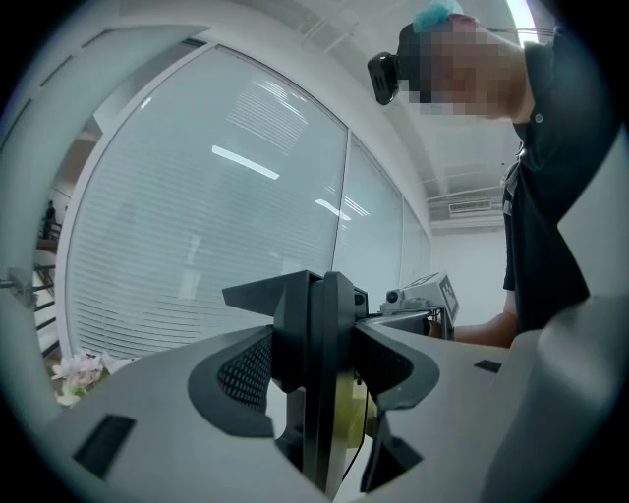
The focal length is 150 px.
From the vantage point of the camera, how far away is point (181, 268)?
1.258 ft

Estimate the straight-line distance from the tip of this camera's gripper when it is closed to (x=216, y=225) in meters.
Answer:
0.51

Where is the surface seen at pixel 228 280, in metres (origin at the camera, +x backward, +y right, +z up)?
(-0.485, -0.307, -0.099)

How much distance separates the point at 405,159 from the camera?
1820mm

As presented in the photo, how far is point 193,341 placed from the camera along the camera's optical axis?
0.39 metres

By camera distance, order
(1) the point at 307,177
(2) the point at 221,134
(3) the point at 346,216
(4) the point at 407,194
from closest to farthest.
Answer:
1. (2) the point at 221,134
2. (1) the point at 307,177
3. (3) the point at 346,216
4. (4) the point at 407,194

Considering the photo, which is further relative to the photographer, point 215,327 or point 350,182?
point 350,182

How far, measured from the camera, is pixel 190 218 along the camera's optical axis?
39.8cm

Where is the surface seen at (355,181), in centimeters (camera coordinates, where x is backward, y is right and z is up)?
(-94.8, 28.5, 49.8)

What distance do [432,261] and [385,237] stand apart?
2.46 meters

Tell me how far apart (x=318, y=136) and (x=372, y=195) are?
61.6cm

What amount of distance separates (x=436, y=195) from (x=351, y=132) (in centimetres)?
293.4

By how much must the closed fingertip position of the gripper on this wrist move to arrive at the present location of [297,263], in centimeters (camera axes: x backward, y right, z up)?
(-55.7, -8.4, 0.4)

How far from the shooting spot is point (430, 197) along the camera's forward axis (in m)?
2.60

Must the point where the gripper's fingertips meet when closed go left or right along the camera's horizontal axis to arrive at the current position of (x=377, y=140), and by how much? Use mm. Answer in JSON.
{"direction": "right", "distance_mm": 642}

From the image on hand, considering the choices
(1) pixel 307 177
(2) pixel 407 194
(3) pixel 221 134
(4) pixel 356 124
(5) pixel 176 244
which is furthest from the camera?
(2) pixel 407 194

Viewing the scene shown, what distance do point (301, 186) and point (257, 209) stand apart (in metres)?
0.26

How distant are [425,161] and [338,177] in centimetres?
248.5

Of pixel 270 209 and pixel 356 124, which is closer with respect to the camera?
pixel 270 209

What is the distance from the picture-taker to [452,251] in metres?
2.45

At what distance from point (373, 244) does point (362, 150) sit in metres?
0.77

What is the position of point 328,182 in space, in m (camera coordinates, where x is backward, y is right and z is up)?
(-0.787, 0.083, 0.400)

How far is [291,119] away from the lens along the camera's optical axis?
62.5cm

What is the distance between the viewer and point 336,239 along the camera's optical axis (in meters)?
0.82

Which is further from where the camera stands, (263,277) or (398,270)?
(398,270)

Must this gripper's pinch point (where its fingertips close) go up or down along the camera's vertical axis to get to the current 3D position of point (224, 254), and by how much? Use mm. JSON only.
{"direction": "up", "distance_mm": 47}

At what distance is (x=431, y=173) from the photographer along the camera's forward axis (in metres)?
2.20
